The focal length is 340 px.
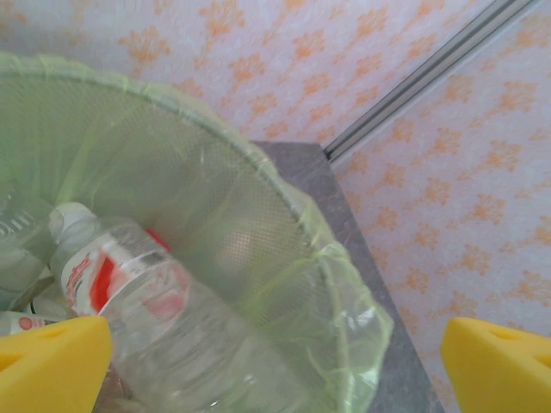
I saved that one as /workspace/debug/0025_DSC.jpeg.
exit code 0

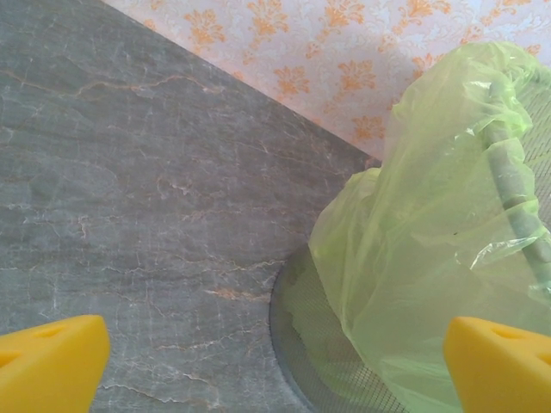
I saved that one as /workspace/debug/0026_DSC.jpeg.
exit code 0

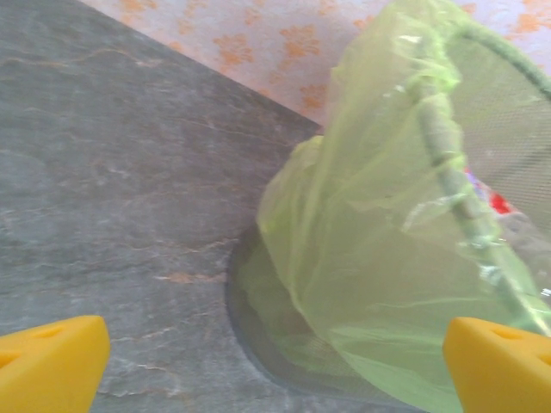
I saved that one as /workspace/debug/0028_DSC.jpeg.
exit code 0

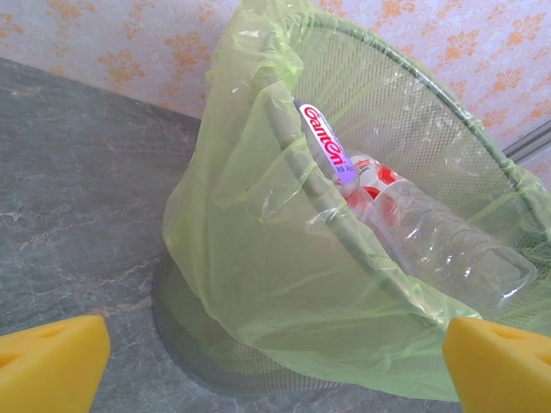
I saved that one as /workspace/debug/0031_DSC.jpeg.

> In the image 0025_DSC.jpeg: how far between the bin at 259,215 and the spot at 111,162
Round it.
0.11 m
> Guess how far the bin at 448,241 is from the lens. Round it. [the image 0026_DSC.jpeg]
0.15 m
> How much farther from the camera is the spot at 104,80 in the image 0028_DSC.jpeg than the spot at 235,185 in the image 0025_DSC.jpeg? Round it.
0.16 m
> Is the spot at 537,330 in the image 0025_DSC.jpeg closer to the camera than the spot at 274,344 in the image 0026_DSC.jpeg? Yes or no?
No
